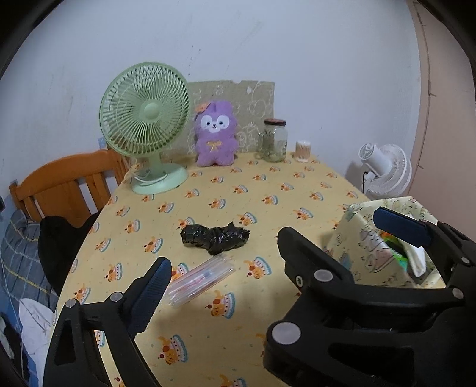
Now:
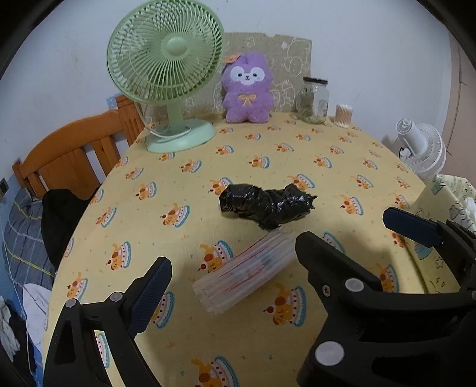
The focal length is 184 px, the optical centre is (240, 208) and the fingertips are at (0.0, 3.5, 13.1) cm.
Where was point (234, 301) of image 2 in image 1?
[185, 299]
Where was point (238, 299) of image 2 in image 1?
[187, 298]
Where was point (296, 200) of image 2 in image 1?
[231, 234]
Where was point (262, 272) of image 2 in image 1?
[204, 282]
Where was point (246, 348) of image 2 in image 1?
[192, 330]
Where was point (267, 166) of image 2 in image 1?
[223, 206]
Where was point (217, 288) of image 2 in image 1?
[176, 290]
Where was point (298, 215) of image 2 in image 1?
[235, 245]
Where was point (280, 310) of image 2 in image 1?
[216, 307]
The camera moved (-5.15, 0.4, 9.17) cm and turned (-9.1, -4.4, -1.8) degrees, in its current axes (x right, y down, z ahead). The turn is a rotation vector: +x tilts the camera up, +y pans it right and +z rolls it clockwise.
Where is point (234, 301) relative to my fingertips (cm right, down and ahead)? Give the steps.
In image 1: (185, 299)
Lens distortion: too large to triangulate
Depth ≈ 13.5 cm
Right of the camera ≈ -0.4 cm
Down from the camera ≈ 7.6 cm
Offset = (right, down, depth) − fingertips = (-0.4, 7.6, 13.5) − (0.0, 3.5, 13.1) = (-0.4, 4.1, 0.4) cm
Between the fingers? no
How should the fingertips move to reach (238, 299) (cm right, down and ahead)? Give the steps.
In image 1: (187, 298)
Lens distortion: too large to triangulate
Depth ≈ 13.6 cm
Right of the camera ≈ -0.1 cm
Down from the camera ≈ 7.4 cm
Offset = (right, down, depth) − fingertips = (-0.1, 7.4, 13.6) − (0.0, 3.5, 13.1) = (-0.1, 3.9, 0.5) cm
Between the fingers? no
